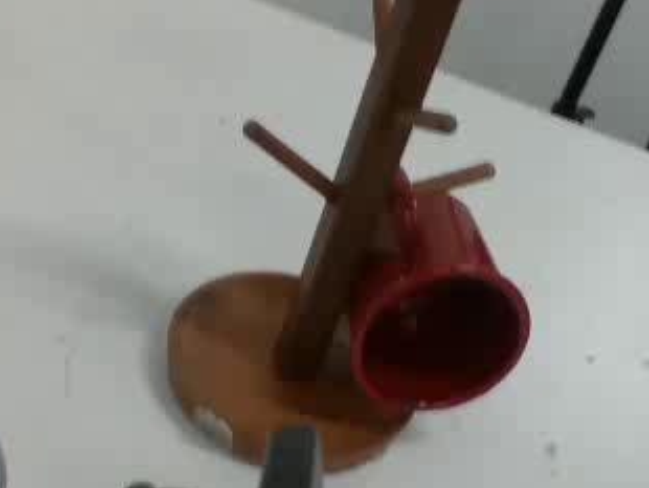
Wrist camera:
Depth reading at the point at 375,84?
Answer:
592 millimeters
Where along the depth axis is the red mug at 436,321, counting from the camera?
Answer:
703 millimeters
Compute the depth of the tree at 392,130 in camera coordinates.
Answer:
598 millimeters
